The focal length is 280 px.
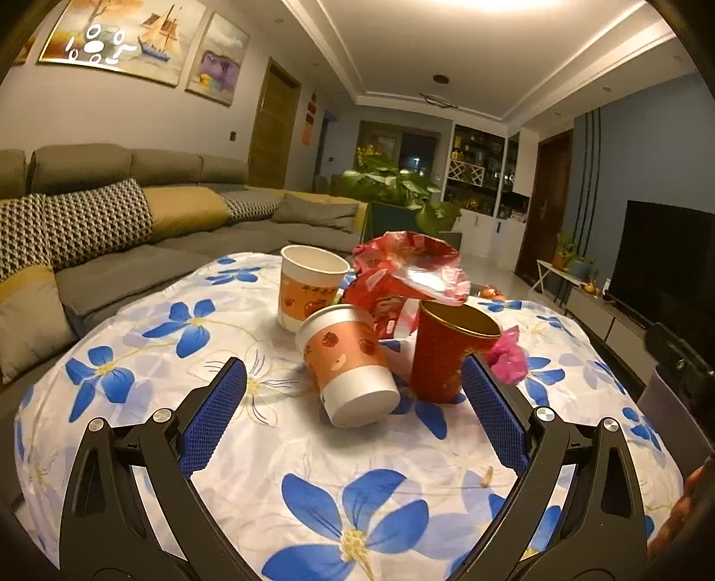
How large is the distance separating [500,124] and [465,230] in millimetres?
2174

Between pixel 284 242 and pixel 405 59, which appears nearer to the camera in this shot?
pixel 284 242

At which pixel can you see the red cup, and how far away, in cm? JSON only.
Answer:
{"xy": [447, 352], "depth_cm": 20.8}

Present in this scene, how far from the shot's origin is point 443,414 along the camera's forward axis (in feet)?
0.69

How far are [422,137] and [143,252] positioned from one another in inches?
189.93

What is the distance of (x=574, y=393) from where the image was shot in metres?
0.21

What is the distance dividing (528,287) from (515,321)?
3312 millimetres

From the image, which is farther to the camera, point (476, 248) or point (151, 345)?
point (476, 248)

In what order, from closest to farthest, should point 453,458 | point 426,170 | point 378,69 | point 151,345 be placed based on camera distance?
1. point 453,458
2. point 151,345
3. point 378,69
4. point 426,170

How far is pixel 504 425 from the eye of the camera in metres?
0.07

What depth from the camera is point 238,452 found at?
5.65 inches

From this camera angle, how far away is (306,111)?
326.7 cm

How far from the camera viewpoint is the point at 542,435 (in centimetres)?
5.4

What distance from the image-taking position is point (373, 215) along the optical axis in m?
0.61

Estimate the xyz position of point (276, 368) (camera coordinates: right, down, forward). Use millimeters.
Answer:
(-70, 74, 228)

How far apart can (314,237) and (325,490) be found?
5.239 ft

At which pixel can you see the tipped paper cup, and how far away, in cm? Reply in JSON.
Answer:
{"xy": [349, 364], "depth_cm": 18.1}

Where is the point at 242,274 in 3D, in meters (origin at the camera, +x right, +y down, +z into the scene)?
(-0.179, -0.019, 0.406)

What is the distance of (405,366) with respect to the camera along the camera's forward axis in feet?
0.90
